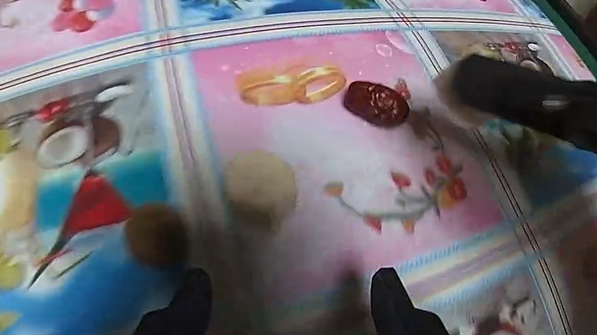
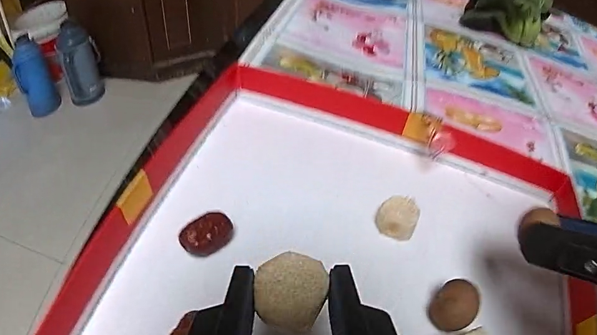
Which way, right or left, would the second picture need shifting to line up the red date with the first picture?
Right

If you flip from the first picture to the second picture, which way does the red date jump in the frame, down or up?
Down

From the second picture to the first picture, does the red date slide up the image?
Yes

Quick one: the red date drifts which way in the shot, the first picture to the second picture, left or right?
Left

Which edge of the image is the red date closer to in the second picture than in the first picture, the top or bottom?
Bottom

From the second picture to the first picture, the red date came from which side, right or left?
Left

